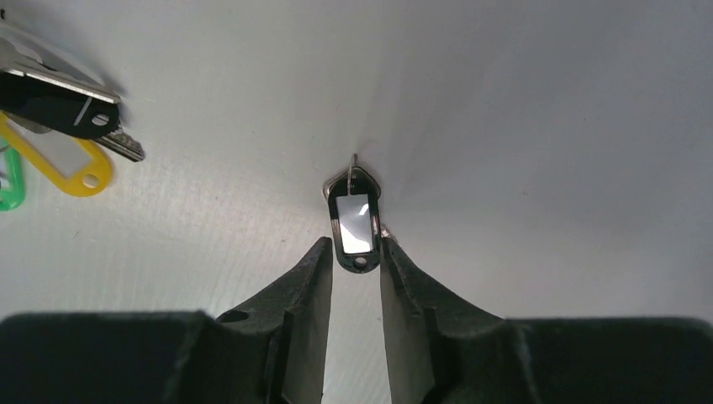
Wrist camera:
How far must I push the gripper forward so the fingertips line up with the green tag at (11, 167)? Measure in centimetres.
Answer: 2.8 cm
you're the gripper. is the yellow tag at (67, 159) less than 20 cm from your fingertips?
Answer: yes
Work out how far left or right the green tag at (11, 167) is from the claw. Measure in centimetres.
Answer: 14.7 cm left
